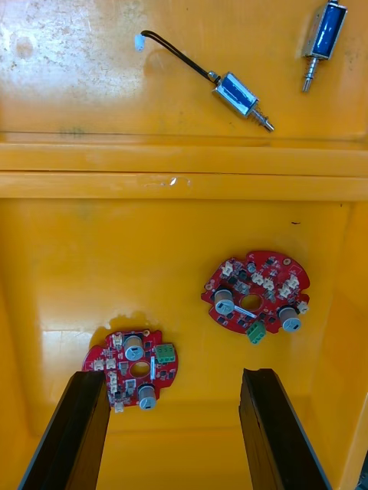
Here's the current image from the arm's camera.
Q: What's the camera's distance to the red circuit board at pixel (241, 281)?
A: Approx. 26 cm.
